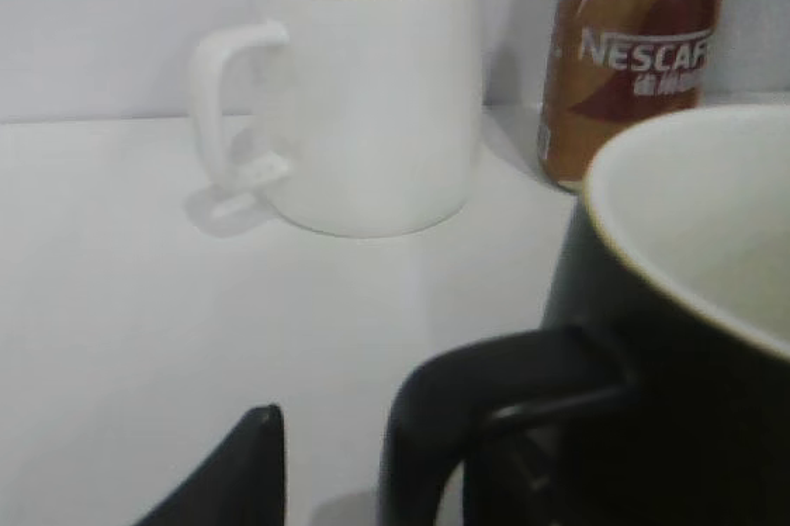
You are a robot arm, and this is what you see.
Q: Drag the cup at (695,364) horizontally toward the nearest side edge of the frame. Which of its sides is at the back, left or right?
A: Left.
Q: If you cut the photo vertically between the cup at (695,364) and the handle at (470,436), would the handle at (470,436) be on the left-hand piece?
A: Yes.
